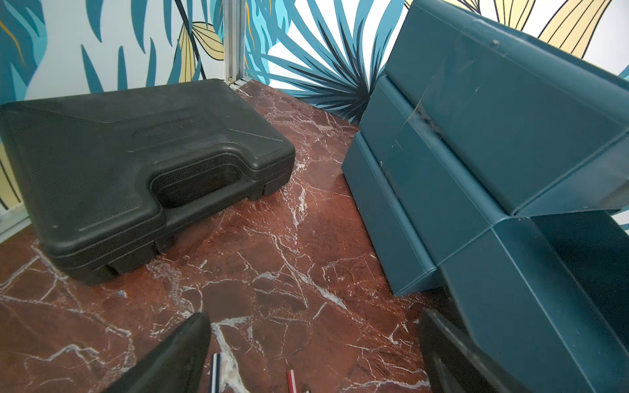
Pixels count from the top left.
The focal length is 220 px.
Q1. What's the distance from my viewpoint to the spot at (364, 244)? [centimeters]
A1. 30 centimeters

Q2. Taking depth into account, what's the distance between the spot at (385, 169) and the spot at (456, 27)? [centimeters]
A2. 13 centimeters

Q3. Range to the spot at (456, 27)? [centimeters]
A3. 17 centimeters

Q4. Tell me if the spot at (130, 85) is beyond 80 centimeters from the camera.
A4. No

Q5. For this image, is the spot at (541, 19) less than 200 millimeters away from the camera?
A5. No

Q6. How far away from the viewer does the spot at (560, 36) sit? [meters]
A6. 0.35 meters

